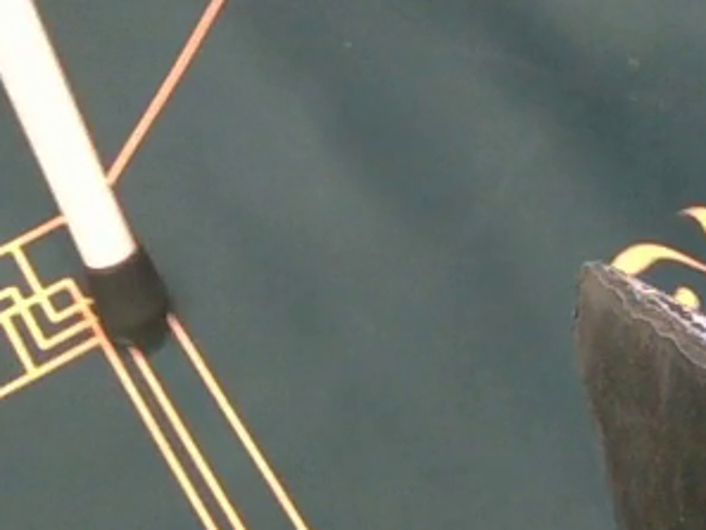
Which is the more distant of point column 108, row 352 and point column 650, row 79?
I think point column 650, row 79.
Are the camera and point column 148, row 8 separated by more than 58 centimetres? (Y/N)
N
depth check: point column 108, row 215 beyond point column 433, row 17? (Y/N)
N
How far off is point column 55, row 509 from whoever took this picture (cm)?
Its depth is about 25.9 centimetres.
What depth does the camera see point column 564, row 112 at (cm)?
Around 32.1 centimetres.
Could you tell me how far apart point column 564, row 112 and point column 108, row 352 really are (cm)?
About 15.5 centimetres.
